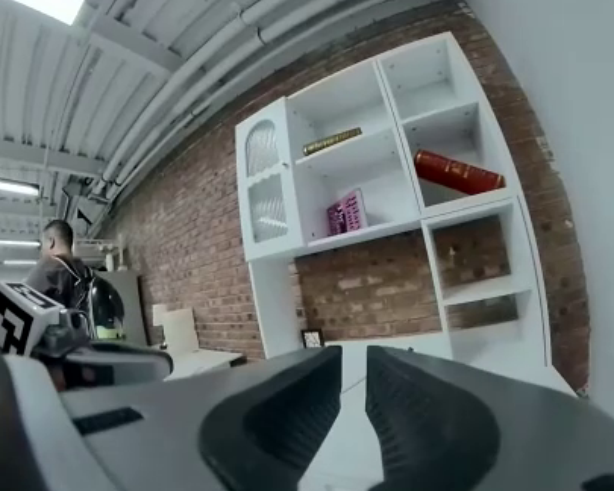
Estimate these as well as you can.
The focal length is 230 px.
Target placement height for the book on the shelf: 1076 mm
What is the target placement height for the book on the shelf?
The target placement height for the book is 1076 mm.
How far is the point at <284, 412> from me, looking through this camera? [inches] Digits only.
3
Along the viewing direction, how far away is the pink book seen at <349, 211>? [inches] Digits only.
33
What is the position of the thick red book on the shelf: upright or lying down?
Lying down
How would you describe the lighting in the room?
Bright overhead lighting
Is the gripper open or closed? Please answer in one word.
Open
